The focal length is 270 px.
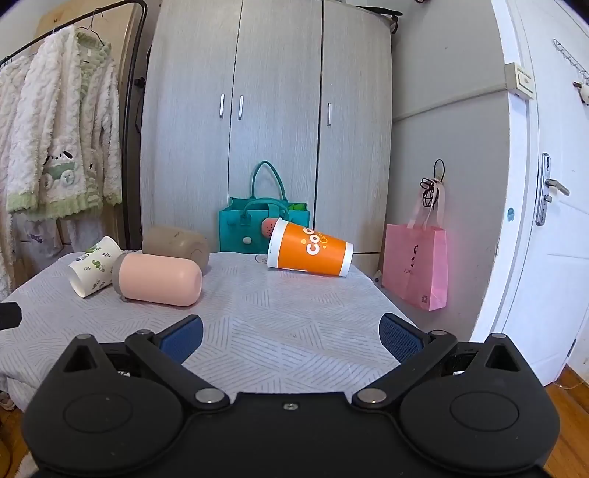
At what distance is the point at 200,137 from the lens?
3.013 ft

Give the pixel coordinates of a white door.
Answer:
(545, 183)

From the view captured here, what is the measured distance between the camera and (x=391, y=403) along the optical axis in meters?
0.054

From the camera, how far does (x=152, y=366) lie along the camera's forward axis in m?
0.064

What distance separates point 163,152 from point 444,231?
1.003m

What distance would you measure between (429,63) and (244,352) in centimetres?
115.1

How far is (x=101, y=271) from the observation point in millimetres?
317

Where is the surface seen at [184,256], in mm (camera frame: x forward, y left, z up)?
(380, 152, -2)

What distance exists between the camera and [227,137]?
3.096ft

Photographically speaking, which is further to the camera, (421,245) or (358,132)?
(358,132)

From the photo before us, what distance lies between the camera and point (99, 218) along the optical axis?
0.898 meters

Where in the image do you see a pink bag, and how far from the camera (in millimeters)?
[416,264], 851 millimeters

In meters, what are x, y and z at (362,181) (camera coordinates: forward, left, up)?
(1.118, -0.314, 0.315)

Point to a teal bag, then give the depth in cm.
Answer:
(258, 221), 86.0 cm

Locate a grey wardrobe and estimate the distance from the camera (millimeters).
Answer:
(272,111), 949 millimeters

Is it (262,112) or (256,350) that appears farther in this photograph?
(262,112)

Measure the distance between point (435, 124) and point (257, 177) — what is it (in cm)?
70.3

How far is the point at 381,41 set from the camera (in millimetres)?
933

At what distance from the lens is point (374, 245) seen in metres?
1.225

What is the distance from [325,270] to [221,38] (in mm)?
997
